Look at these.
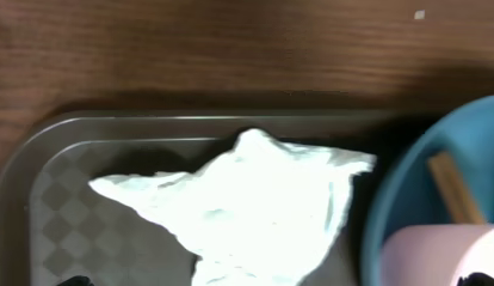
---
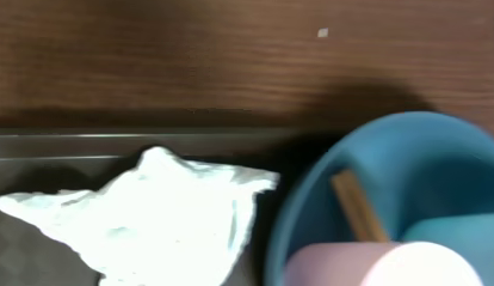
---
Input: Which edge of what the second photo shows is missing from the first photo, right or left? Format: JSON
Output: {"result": "right"}
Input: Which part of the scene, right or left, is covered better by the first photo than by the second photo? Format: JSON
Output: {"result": "left"}
